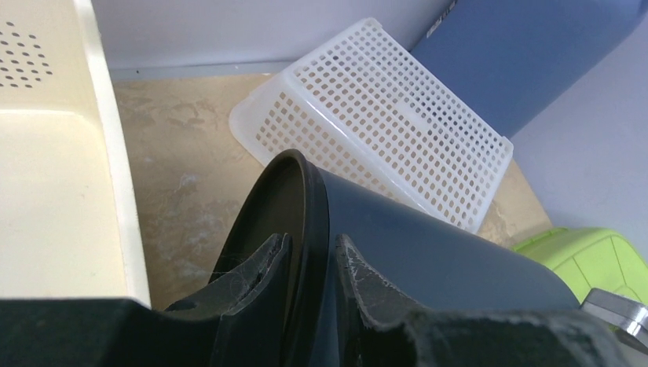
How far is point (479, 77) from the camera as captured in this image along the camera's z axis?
482 mm

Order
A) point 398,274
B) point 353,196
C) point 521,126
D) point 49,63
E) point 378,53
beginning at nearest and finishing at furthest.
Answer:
point 398,274
point 353,196
point 49,63
point 378,53
point 521,126

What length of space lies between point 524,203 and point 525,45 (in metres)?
0.262

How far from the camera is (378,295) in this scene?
0.265 feet

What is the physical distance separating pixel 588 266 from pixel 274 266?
1.646 feet

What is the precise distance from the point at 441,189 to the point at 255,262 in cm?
30.3

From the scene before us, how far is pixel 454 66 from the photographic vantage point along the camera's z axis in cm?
49.4

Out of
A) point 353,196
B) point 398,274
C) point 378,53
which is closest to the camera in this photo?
point 398,274

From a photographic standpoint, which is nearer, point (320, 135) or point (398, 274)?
point (398, 274)

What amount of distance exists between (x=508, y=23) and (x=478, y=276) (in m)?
0.381

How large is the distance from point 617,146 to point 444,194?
1.155 feet

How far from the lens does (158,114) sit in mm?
397

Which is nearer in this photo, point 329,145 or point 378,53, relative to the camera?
point 329,145

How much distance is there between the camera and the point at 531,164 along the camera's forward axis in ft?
2.005

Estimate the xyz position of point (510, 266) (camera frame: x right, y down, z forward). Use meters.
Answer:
(0.124, 0.056, 0.221)

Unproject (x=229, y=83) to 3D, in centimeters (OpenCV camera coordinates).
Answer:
(-12.4, -13.2, 44.9)

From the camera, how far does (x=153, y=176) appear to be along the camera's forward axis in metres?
0.366

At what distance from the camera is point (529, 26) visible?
0.418m

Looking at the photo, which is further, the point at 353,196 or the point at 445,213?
the point at 445,213

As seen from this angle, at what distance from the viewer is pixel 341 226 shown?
0.161 metres

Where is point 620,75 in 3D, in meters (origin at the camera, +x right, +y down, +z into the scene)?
(0.435, -0.159, 0.482)

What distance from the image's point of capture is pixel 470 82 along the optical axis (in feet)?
1.614

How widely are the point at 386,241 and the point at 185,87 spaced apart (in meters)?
0.357
